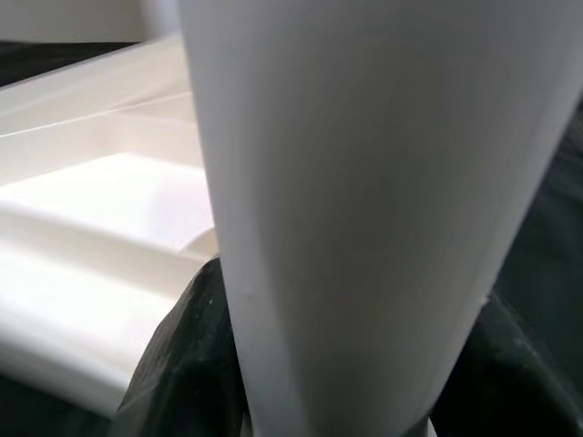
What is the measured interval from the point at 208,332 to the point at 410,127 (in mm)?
43

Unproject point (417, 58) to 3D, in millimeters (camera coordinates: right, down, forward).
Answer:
(15, -19, 45)

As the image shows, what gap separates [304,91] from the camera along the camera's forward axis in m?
0.05

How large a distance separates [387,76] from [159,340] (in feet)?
0.17

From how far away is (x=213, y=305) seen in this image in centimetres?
6.3

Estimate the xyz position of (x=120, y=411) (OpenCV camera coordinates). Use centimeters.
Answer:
(-2.7, 3.1, 5.7)

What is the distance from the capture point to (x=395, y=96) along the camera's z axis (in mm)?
47

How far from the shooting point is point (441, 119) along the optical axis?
4.8 centimetres

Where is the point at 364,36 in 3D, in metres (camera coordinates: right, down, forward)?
(0.009, -0.021, 0.045)

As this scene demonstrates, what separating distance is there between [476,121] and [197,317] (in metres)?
0.05

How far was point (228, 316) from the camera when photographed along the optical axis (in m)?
0.06

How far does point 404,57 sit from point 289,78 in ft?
0.05

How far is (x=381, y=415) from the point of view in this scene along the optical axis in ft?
0.19

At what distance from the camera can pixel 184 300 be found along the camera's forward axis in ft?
0.22

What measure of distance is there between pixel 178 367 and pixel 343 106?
0.04m

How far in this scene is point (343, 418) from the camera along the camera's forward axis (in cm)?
5.8

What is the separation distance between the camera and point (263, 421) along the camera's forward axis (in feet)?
0.21
